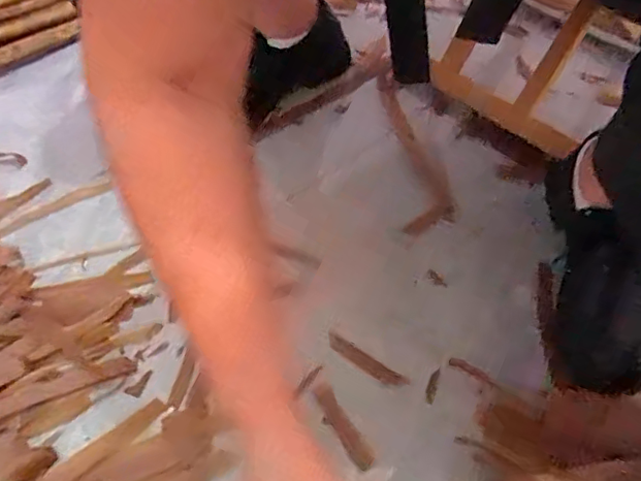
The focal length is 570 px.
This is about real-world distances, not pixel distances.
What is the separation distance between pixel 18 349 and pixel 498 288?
0.484 m

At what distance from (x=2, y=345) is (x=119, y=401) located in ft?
0.451

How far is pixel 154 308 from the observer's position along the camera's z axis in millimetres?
601

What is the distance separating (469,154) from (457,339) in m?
0.232

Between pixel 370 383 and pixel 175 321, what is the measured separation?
0.207m

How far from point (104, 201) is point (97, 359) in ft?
0.686

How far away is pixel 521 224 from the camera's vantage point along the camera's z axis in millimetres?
605

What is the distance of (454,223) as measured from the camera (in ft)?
2.072

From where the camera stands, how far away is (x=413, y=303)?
58.7cm

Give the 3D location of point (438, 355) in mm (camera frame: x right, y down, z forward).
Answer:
(114, 111, 551)

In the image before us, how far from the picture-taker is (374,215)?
0.651 m

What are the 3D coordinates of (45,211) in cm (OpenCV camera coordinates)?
(-32.9, -3.5, 69.5)

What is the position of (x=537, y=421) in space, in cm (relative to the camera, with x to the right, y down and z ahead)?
(18.2, 15.2, 47.7)

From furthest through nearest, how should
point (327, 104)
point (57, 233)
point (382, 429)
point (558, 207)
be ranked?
point (327, 104), point (57, 233), point (558, 207), point (382, 429)

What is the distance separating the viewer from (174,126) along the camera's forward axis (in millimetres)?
314

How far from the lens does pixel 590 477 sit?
1.255 ft

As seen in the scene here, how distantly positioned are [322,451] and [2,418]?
0.973 feet

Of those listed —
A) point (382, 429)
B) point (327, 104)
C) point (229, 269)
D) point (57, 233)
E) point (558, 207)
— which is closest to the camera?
point (229, 269)

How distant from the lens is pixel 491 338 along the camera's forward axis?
547 millimetres

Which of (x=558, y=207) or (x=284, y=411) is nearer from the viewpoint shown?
(x=284, y=411)

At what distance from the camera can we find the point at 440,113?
708mm

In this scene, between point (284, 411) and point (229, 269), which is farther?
point (284, 411)

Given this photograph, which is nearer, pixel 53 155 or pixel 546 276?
pixel 546 276
